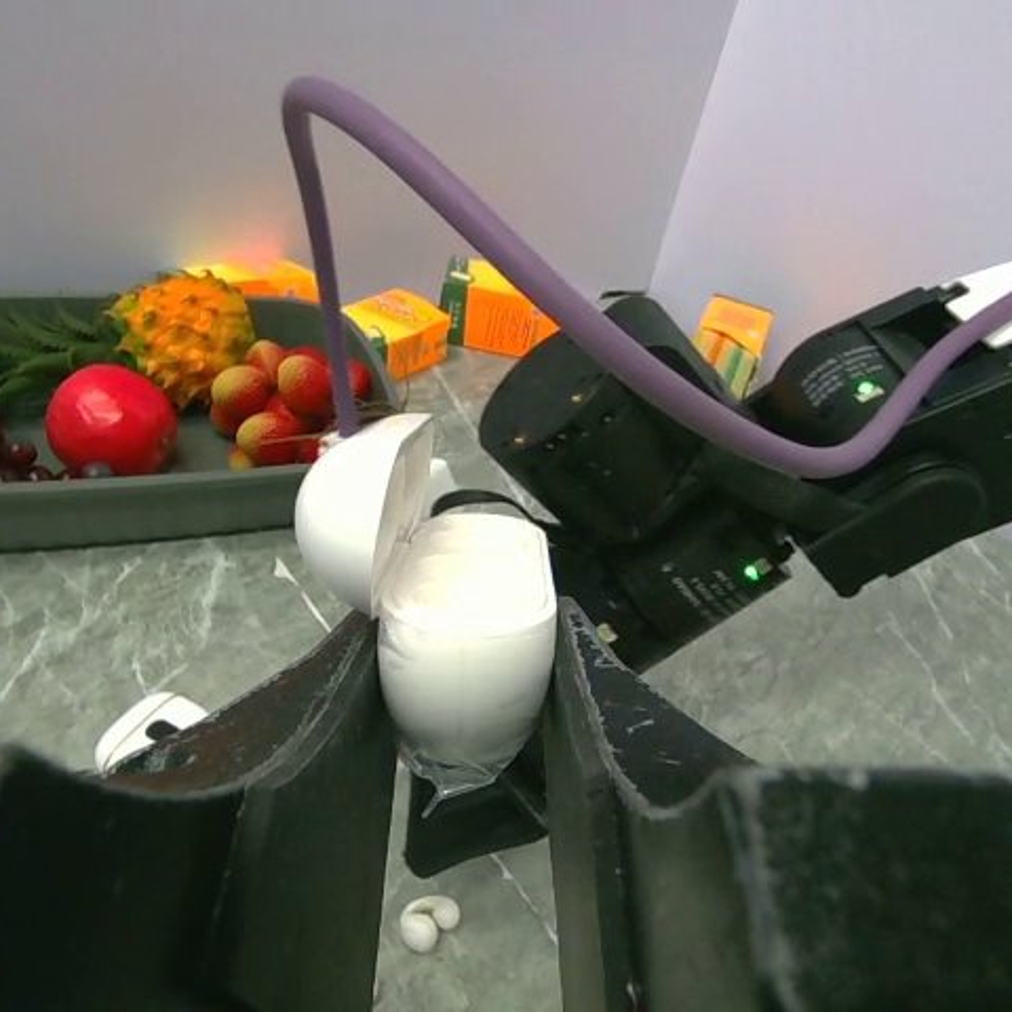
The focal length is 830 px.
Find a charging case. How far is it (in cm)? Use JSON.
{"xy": [456, 585], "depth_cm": 11.0}
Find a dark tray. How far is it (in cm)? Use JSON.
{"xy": [199, 496], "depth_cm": 51.7}
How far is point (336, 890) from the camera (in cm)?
8.4
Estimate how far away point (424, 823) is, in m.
0.34
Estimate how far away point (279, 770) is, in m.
0.07
